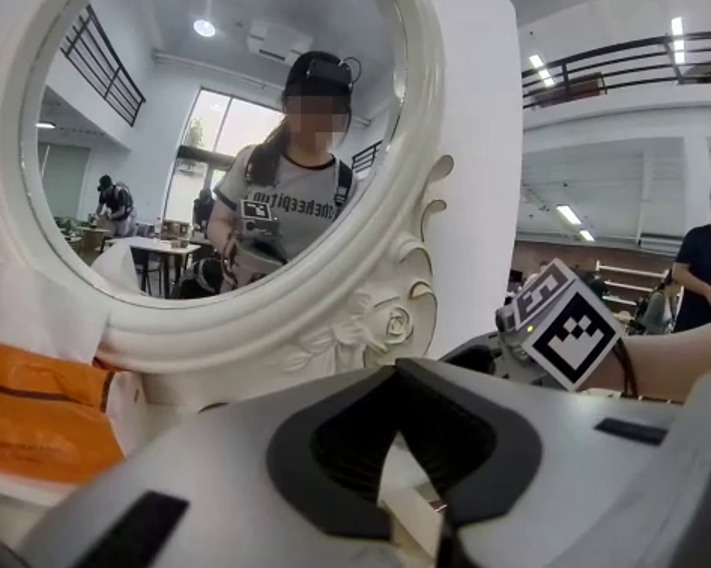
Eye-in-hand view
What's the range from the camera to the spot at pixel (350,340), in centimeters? About 26.2 centimeters.
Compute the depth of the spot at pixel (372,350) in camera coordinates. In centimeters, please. 26.3 centimeters, roughly.
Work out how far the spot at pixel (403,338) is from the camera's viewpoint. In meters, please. It's roughly 0.276 meters from the lens.
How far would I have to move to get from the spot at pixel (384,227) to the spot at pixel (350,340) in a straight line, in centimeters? Estimated: 13.4 centimeters.
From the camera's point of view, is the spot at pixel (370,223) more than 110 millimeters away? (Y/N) Y
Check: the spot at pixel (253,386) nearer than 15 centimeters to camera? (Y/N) N
